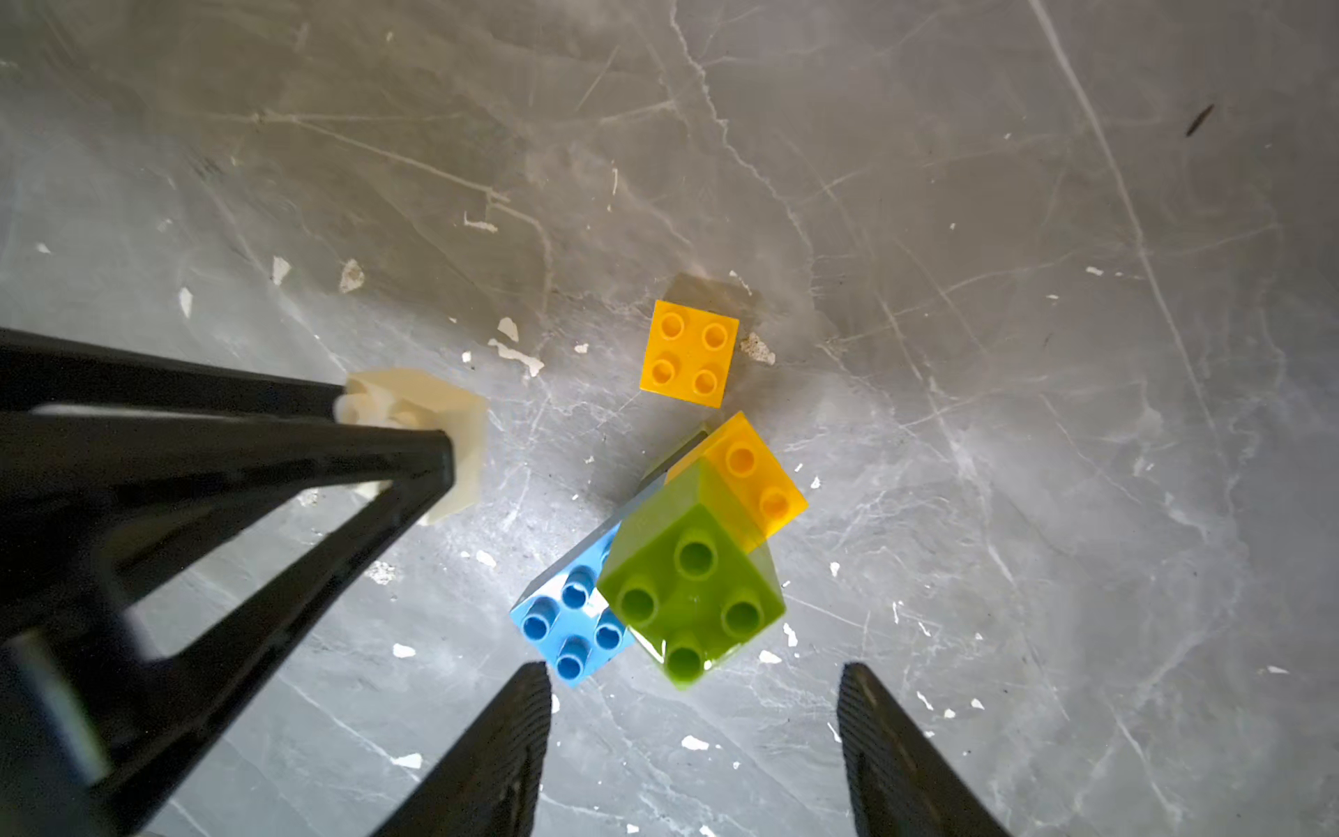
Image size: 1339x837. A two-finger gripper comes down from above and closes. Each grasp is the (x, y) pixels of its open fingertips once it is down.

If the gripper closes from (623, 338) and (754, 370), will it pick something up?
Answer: Yes

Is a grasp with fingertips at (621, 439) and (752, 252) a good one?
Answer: Yes

